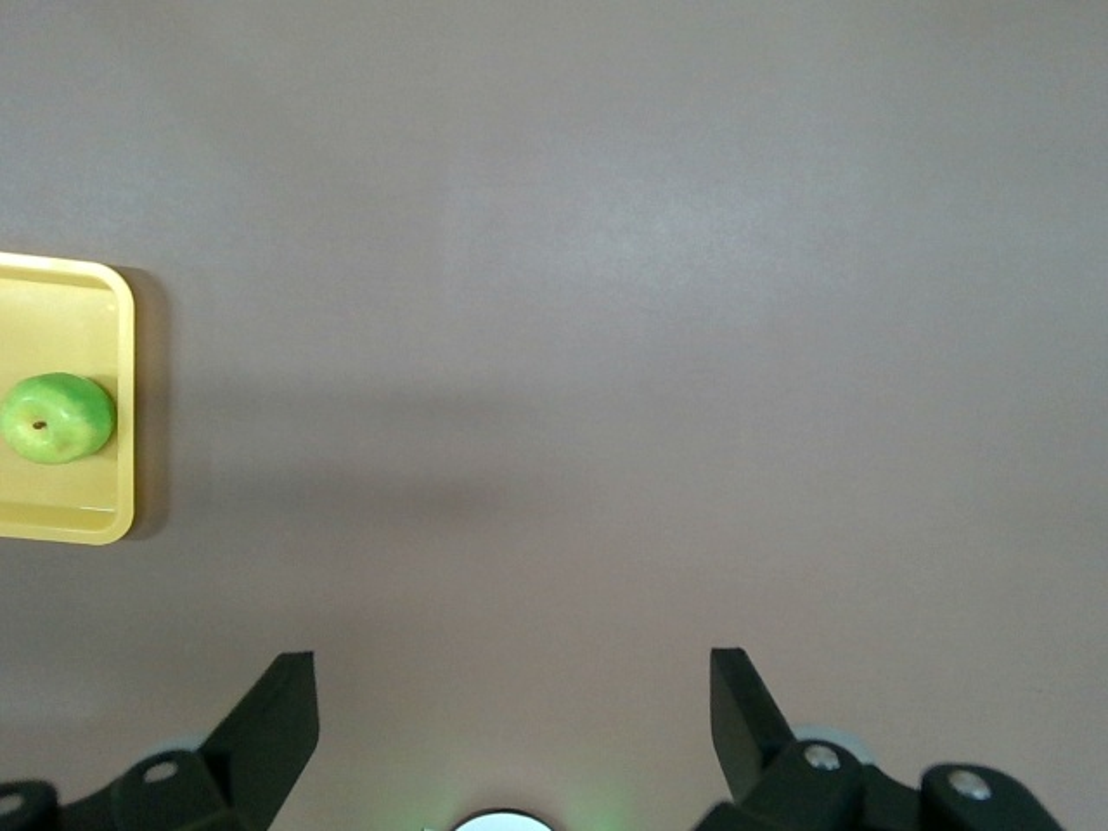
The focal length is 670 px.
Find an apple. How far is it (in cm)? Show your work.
Position in the image: (56, 418)
Opposite edges: (57, 373), (57, 463)
Size in the image = 463 - 373 = 90 px
Physical size ≈ 8.0 cm
Depth = focal length * physical size / size in the image = 670 * 8.0 / 90 = 59.6 cm
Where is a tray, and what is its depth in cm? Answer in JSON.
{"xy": [70, 502], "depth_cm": 65.3}
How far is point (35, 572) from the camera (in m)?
0.671
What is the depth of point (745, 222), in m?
0.615
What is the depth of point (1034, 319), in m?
0.632
